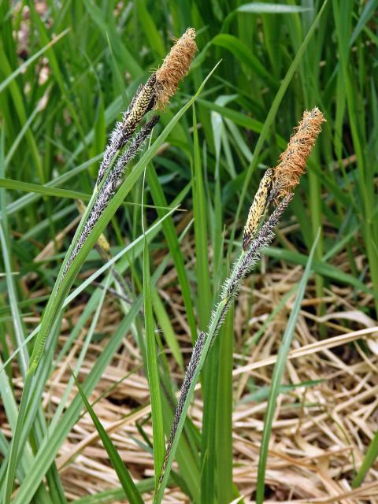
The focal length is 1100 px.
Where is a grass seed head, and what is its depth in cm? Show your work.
Pixel: (297, 153)
Opposite edges: (276, 198), (317, 108)
Span in the image = sqrt((317 - 276)^2 + (198 - 108)^2) = 99 px
Real span: about 3.3 cm
Distance = focal length * real span / span in the image = 1100 * 3.3 / 99 = 36.7 cm
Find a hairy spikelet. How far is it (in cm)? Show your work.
Pixel: (109, 190)
Opposite edges: (60, 283), (153, 116)
Span in the image = sqrt((153 - 60)^2 + (283 - 116)^2) = 191 px
Real span: about 6.7 cm
Distance = focal length * real span / span in the image = 1100 * 6.7 / 191 = 38.6 cm
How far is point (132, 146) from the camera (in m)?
0.38
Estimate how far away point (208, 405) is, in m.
0.48
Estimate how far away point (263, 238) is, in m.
0.37
